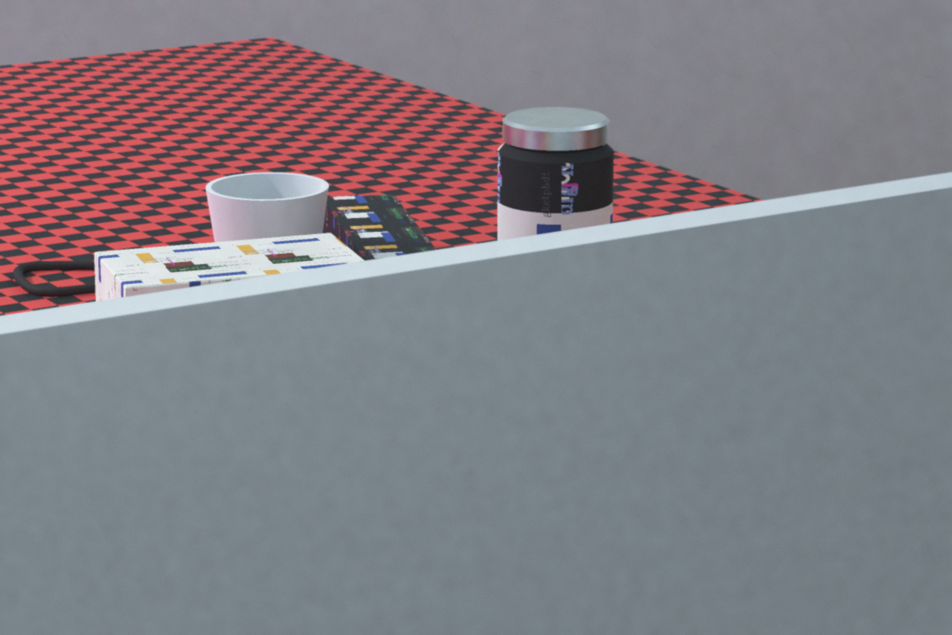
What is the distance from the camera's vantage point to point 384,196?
1.910m

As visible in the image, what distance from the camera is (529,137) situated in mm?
1706

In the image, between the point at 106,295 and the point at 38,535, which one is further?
the point at 106,295

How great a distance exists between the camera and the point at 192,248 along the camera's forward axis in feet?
5.366

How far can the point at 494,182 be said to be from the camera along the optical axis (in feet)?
6.901

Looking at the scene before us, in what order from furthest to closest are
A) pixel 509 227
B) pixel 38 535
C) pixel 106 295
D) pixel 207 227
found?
pixel 207 227
pixel 509 227
pixel 106 295
pixel 38 535

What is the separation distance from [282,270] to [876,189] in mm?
520

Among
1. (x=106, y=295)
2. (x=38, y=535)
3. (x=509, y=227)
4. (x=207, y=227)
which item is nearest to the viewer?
(x=38, y=535)

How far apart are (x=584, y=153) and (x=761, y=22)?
2.520m

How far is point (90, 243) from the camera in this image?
1.933 metres

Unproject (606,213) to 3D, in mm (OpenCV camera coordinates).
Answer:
(76, -61, 1728)

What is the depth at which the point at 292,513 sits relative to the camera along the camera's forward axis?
3.343 ft

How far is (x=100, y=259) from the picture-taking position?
5.301 ft

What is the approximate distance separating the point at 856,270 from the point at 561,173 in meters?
0.587

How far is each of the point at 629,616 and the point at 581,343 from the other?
0.113 meters

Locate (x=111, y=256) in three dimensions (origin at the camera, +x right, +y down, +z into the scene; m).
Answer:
(-0.199, -0.034, 1.619)

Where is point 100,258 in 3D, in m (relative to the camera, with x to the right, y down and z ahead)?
(-0.205, -0.032, 1.616)

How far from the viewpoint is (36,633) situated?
97.7 cm

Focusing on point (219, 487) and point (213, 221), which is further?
point (213, 221)

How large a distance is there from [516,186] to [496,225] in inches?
10.50

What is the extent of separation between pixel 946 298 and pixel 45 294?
786 mm

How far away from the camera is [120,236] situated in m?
1.952
